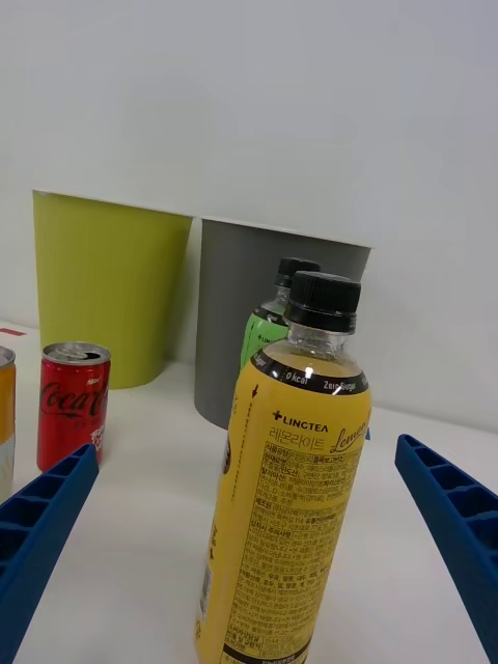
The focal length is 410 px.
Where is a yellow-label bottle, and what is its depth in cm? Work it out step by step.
Location: (292, 488)
Edge pixels: (225, 461), (352, 484)
Apparent size = sqrt((352 - 225)^2 + (484 - 461)^2) = 129 px
Physical size: about 5.7 cm
Distance from the camera = focal length * physical size / apparent size = 410 * 5.7 / 129 = 18.1 cm
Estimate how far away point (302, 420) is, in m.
0.161
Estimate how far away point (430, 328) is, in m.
0.572
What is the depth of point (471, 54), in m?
0.476
